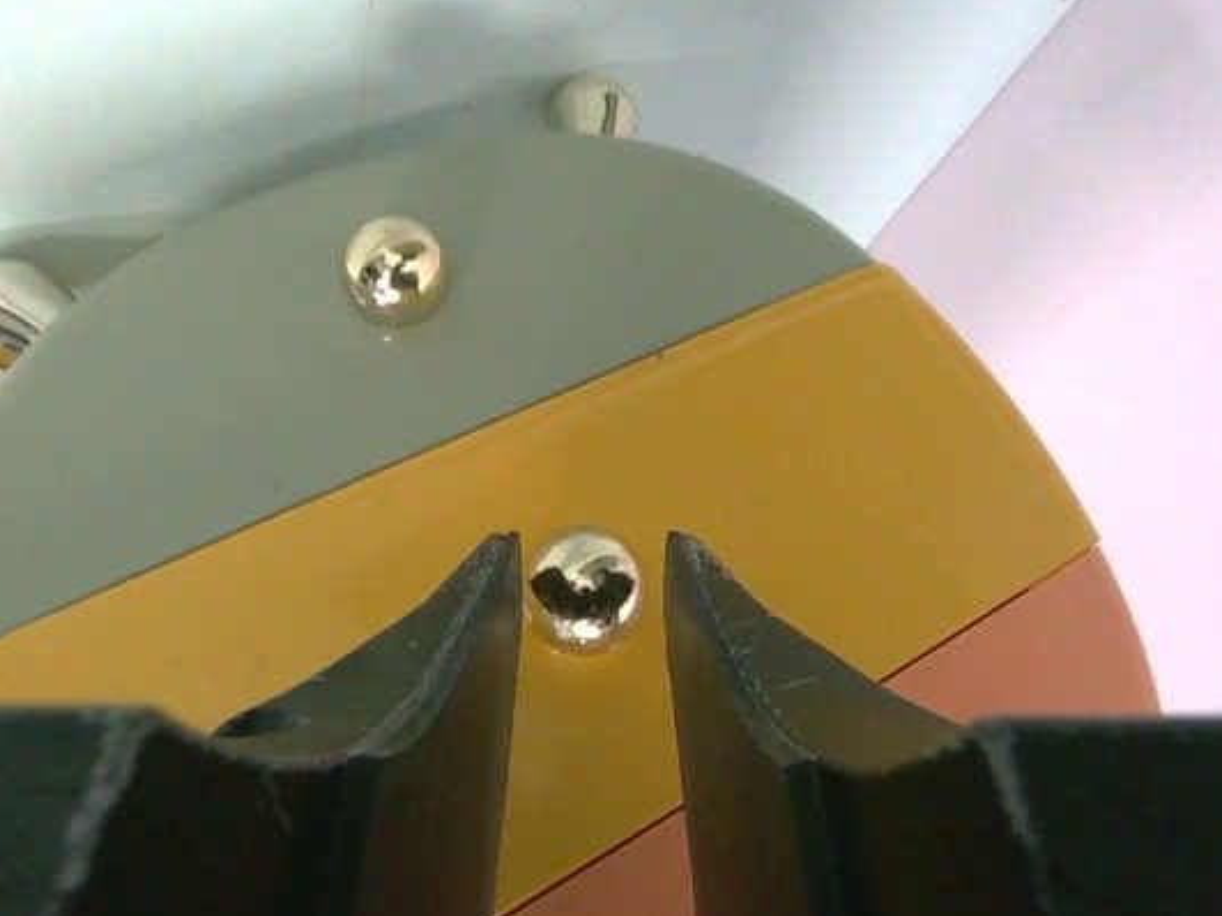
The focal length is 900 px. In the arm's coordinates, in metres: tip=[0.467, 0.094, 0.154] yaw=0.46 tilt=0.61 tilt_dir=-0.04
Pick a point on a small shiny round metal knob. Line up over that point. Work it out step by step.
Small shiny round metal knob: pixel (583, 583)
Going straight down, the gripper lands at: (405, 252)
Offset right in the image ≈ -0.005 m (as if seen from straight overhead; perspective puts the point's pixel right of the landing spot)
Offset up in the image ≈ 0.009 m (as if seen from straight overhead; perspective puts the point's pixel below the landing spot)
Image right, in the arm's axes = (cos(yaw), sin(yaw)) = (cos(0.46), sin(0.46)) = (0.896, 0.444)
Image up, in the arm's axes = (-sin(yaw), cos(yaw)) = (-0.444, 0.896)
Move = offset right * image right + offset up * image up = -0.005 * (0.896, 0.444) + 0.009 * (-0.444, 0.896) = (-0.008, 0.006) m
New position = tip + move = (0.467, 0.094) + (-0.008, 0.006) = (0.459, 0.100) m
Distance to move = sqrt((-0.008)^2 + 0.006^2) = 0.010 m
Lined up already (within 0.02 m)? 0.010 < 0.02, so yes
